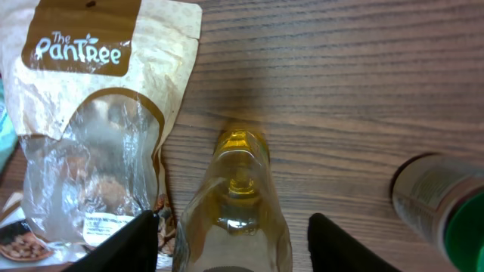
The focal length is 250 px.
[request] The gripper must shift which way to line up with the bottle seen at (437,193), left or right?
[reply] Right
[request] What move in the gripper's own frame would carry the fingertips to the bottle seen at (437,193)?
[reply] Right 13.1cm / down 3.2cm / forward 6.0cm
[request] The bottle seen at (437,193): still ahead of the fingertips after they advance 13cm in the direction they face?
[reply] Nope
